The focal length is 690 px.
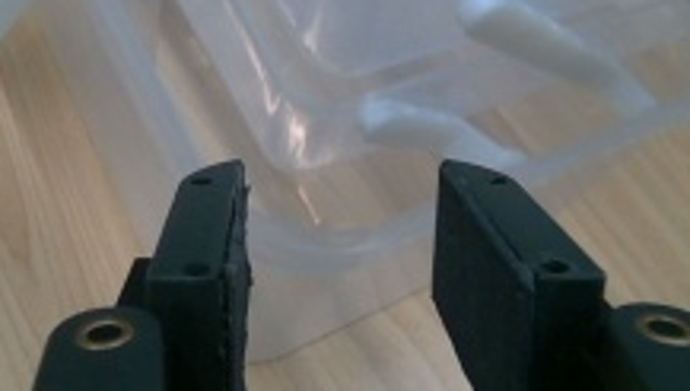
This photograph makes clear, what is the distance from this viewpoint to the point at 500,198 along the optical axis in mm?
94

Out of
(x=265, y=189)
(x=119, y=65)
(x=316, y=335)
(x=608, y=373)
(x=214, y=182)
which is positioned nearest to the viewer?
(x=608, y=373)

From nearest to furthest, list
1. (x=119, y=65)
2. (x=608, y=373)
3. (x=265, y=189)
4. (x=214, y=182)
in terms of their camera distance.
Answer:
(x=608, y=373) → (x=214, y=182) → (x=119, y=65) → (x=265, y=189)

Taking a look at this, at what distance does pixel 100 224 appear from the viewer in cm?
24.7

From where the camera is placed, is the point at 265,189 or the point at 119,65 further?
the point at 265,189

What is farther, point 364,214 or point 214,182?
point 364,214

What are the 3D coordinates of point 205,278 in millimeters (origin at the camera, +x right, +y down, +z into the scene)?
(-15, 9, 73)

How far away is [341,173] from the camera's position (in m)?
0.290

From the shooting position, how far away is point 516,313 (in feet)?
0.258

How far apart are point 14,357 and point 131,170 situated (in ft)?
0.242

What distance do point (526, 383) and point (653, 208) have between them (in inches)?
10.88

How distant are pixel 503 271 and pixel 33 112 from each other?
232 mm

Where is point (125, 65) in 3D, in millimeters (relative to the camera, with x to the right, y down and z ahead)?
(-55, -33, 168)

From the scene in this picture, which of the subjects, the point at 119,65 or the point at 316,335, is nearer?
the point at 119,65

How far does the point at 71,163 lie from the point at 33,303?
0.057 meters

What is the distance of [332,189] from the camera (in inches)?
11.23

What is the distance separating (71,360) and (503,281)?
0.048 meters

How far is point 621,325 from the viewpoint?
73 millimetres

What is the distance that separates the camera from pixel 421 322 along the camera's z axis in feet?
0.866

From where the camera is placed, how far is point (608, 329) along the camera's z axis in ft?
0.240

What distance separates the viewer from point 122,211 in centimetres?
25.2

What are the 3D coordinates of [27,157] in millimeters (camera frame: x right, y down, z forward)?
(-121, -14, 252)

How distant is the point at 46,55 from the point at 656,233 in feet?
0.906
